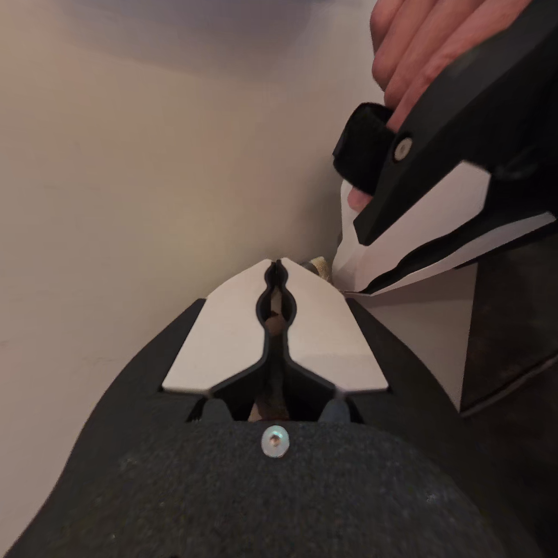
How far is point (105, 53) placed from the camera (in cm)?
16.8

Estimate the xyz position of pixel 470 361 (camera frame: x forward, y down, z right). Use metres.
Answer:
(0.173, 0.061, 0.142)

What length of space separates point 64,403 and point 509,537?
190 mm

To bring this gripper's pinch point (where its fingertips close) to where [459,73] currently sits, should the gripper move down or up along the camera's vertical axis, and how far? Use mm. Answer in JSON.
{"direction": "up", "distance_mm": 38}

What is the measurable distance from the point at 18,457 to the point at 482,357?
11.69 inches

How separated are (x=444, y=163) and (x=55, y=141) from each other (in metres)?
0.22

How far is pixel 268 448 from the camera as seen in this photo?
0.05m

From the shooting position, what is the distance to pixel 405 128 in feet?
0.22

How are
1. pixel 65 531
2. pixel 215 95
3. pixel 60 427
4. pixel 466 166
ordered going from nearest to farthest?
pixel 65 531, pixel 466 166, pixel 60 427, pixel 215 95

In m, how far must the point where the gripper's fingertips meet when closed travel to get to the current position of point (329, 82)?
0.14

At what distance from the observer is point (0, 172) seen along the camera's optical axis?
15.2 centimetres

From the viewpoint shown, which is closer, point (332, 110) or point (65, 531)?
point (65, 531)

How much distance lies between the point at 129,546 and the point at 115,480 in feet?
0.04

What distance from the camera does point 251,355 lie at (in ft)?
0.24

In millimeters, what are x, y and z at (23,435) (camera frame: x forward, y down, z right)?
(131, 88, -143)

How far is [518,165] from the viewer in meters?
0.07

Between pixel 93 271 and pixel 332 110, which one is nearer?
pixel 93 271

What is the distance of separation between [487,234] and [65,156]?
241 millimetres

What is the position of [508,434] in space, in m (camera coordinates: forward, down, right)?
(0.159, 0.106, 0.156)

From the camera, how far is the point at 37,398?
13.4 cm

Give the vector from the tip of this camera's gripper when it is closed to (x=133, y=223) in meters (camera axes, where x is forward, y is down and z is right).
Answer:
(0.009, -0.026, -0.093)

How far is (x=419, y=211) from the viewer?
0.08m

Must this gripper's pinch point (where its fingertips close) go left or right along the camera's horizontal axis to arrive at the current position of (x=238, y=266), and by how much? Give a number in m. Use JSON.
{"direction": "left", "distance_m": 0.025}

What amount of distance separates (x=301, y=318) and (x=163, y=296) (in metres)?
0.10

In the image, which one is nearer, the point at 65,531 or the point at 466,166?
the point at 65,531

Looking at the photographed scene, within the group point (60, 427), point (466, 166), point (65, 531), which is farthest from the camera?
point (60, 427)

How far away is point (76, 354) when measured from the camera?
139 millimetres
